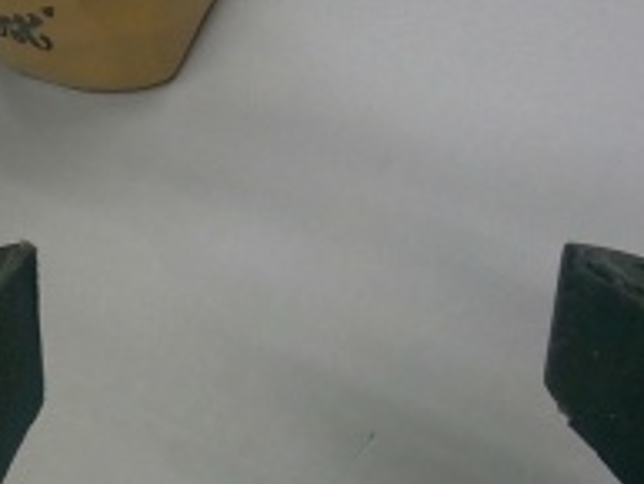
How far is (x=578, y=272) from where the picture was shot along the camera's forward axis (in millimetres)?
96

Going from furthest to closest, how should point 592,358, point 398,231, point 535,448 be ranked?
point 398,231 > point 535,448 > point 592,358

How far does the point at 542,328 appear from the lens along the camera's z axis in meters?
0.155

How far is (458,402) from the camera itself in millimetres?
152

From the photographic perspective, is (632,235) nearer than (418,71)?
Yes

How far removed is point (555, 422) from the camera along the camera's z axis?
0.147 meters

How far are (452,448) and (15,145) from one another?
5.70 inches

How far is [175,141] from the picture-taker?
7.56 inches

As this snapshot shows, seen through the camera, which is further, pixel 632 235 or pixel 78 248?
pixel 78 248

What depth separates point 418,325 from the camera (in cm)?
16.0

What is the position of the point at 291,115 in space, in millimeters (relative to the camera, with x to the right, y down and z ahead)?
(-8, -33, 189)

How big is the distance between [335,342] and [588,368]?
73 mm

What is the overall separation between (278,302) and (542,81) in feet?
0.267

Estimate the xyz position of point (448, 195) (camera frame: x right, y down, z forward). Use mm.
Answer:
(28, -11, 171)

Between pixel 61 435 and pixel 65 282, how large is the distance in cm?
3.9

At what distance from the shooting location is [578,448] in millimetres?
145

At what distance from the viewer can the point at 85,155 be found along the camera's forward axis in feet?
0.643

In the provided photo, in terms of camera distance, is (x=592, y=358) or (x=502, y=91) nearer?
(x=592, y=358)

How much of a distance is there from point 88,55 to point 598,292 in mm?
142

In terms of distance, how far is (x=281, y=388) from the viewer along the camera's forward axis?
159mm

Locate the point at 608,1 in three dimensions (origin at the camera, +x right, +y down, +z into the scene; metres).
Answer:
(0.068, -0.058, 0.185)

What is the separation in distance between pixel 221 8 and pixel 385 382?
118mm

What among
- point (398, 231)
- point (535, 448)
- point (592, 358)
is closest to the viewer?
point (592, 358)
